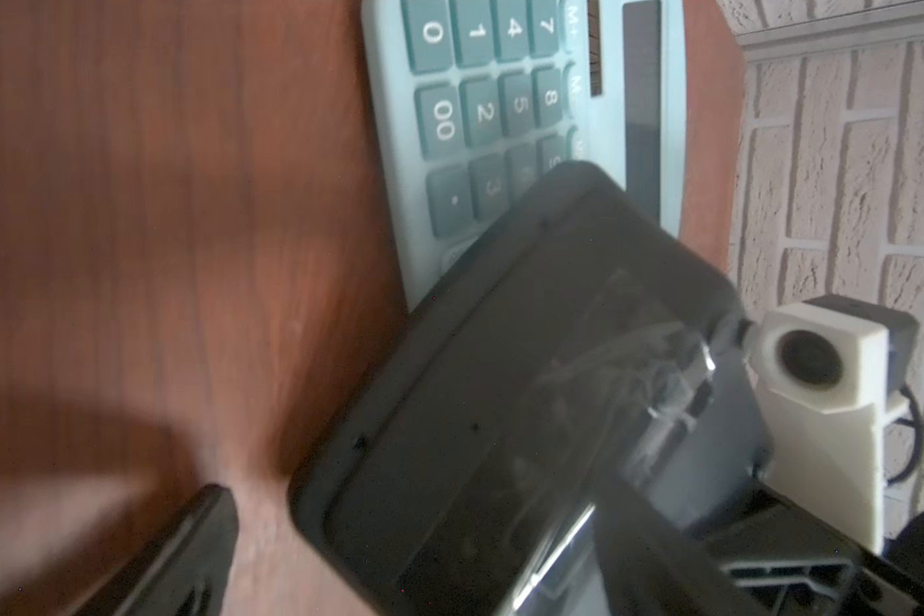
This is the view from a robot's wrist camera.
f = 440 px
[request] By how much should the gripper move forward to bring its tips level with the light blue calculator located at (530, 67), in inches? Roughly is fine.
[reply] 4
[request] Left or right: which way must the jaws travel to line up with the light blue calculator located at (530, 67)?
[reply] right
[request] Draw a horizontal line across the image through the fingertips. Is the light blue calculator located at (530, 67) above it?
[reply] yes
